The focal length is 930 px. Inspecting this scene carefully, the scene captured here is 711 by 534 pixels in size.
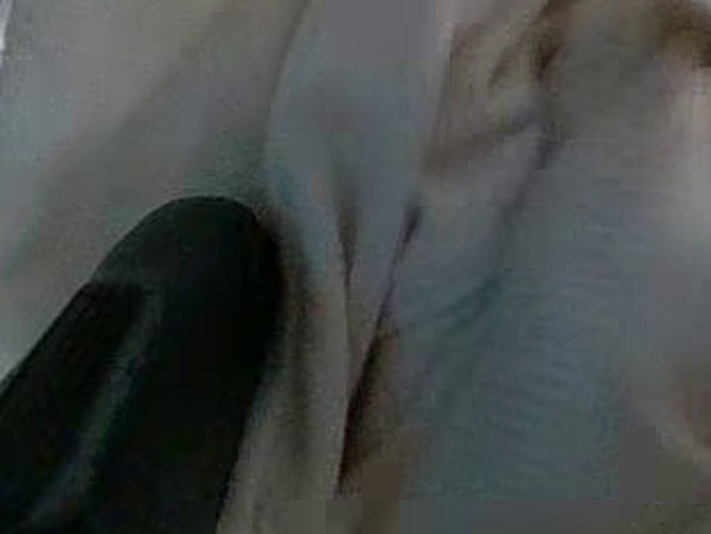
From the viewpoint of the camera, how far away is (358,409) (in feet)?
0.32

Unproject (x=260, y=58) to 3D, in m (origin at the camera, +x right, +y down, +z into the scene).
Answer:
(-0.011, -0.024, 0.106)

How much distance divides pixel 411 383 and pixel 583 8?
44mm

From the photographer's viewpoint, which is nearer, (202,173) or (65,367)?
(65,367)

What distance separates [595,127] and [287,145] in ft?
0.11

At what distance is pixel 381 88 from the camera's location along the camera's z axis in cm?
9.3

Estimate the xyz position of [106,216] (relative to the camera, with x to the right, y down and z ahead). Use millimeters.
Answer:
(-29, -6, 115)

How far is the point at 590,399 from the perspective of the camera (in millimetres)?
81

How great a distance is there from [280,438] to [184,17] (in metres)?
0.05

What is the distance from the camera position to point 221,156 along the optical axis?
0.355ft

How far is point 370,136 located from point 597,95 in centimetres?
2.4

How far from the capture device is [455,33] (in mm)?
93

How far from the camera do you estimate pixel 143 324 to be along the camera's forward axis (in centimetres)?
7.7

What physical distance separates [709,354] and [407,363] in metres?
0.03

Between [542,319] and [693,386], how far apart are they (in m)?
0.01

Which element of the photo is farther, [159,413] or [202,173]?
[202,173]

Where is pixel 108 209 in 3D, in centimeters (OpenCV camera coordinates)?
(-2.9, -0.7, 11.5)

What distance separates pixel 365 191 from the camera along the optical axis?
0.10 metres

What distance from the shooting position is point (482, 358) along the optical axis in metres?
0.09

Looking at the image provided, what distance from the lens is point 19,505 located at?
2.48 inches
